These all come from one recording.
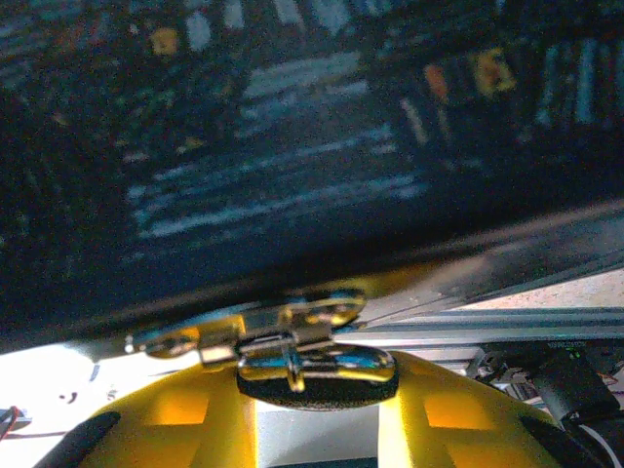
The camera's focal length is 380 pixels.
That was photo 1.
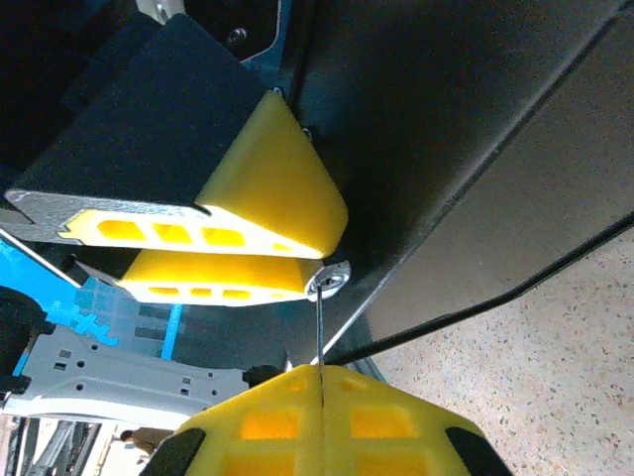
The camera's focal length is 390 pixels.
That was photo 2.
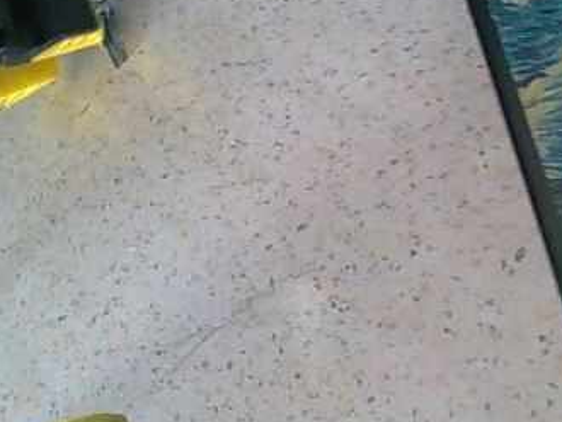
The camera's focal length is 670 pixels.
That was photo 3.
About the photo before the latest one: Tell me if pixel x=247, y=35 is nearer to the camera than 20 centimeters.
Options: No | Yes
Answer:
Yes
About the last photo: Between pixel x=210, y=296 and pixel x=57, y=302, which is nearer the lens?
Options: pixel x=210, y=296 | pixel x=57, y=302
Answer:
pixel x=210, y=296
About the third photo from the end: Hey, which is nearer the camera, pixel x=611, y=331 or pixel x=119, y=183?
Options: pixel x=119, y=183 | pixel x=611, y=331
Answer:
pixel x=119, y=183
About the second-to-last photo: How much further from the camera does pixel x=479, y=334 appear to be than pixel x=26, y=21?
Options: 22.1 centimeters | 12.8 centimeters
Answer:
22.1 centimeters
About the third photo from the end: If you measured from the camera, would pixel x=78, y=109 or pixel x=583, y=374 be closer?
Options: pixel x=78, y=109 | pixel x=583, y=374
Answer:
pixel x=78, y=109
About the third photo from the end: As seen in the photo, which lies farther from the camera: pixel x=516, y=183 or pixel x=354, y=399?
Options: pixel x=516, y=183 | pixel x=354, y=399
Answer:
pixel x=354, y=399
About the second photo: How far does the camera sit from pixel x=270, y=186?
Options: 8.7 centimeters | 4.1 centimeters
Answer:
8.7 centimeters
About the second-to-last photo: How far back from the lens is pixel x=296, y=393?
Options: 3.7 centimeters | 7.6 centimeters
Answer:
7.6 centimeters
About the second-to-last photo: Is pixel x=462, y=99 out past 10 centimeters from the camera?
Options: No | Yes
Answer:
No
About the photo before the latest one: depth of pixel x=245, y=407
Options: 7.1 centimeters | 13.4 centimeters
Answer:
7.1 centimeters
